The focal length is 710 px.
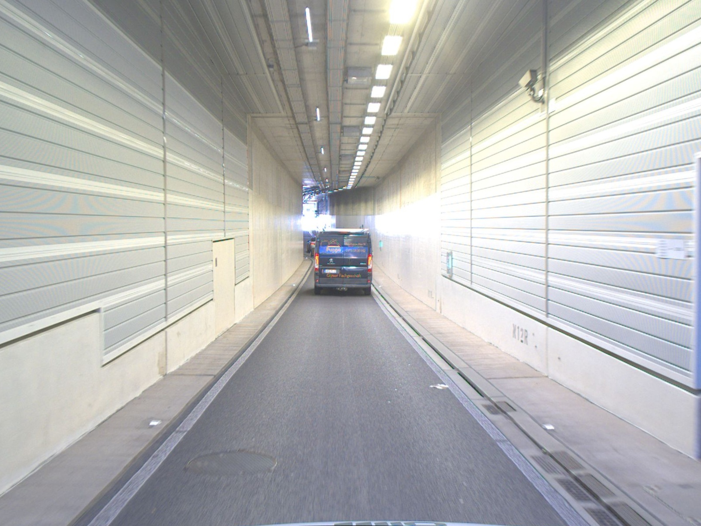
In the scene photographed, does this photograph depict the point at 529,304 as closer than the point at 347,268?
Yes

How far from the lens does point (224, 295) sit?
13.7 metres

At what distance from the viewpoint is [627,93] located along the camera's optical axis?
6.67m

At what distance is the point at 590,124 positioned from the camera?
7632mm

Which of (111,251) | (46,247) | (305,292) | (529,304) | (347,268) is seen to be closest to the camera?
(46,247)

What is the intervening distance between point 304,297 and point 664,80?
1867 cm

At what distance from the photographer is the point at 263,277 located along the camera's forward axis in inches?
830

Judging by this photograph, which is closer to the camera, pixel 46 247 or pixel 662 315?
pixel 46 247

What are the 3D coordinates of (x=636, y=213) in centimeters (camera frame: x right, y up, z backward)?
(261, 43, -645)

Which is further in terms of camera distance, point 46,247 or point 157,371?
point 157,371

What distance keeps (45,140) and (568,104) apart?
5.78m

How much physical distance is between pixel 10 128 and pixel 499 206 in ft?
28.1

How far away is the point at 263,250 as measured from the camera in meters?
21.2

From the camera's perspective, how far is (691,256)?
5.49 m

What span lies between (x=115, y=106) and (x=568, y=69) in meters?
5.09

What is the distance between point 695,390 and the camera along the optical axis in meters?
5.54

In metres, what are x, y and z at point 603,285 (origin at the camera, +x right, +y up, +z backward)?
(2.59, -0.22, -7.25)

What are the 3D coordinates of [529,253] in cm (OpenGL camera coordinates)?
(251, 13, -992)

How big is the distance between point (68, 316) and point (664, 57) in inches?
207

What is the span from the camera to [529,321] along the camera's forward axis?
10.00m

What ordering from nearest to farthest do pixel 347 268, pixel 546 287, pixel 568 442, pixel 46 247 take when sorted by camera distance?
pixel 46 247
pixel 568 442
pixel 546 287
pixel 347 268

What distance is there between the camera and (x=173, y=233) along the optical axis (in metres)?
9.21

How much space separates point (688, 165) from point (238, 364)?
6.69 m
